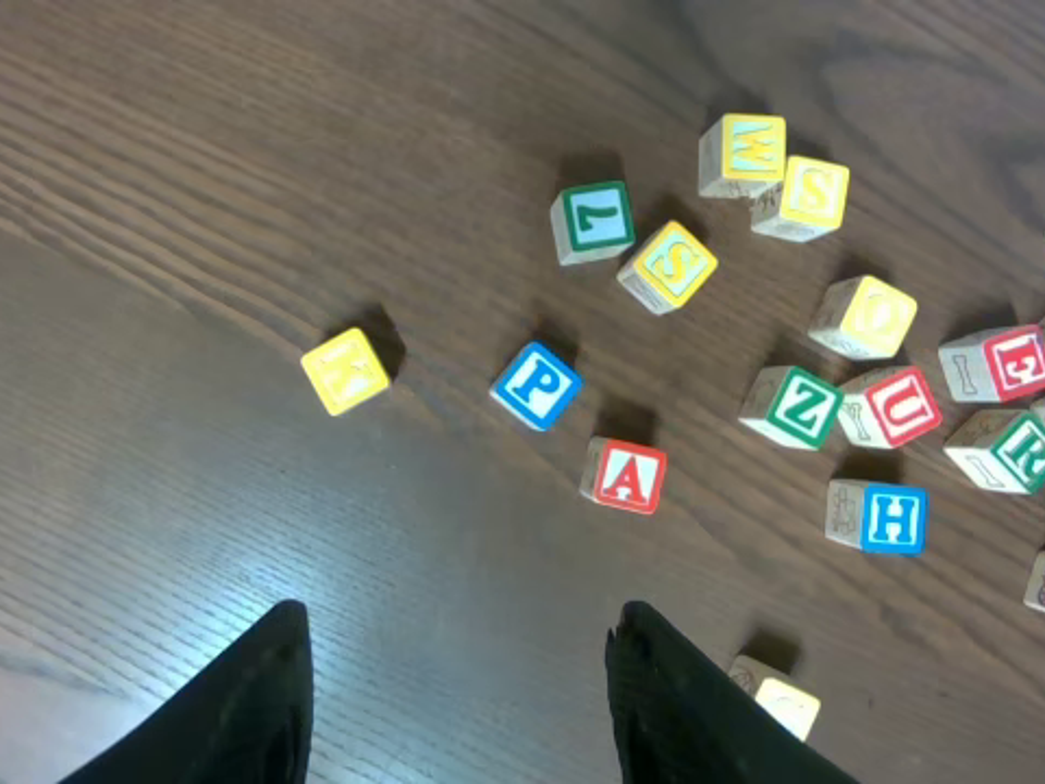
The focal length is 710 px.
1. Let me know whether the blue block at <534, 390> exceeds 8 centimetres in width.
no
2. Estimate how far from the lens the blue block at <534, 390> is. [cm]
32 centimetres
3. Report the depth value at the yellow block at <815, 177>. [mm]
326 millimetres
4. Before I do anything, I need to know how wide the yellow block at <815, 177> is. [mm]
29 millimetres
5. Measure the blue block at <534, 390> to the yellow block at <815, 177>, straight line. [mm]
165 millimetres
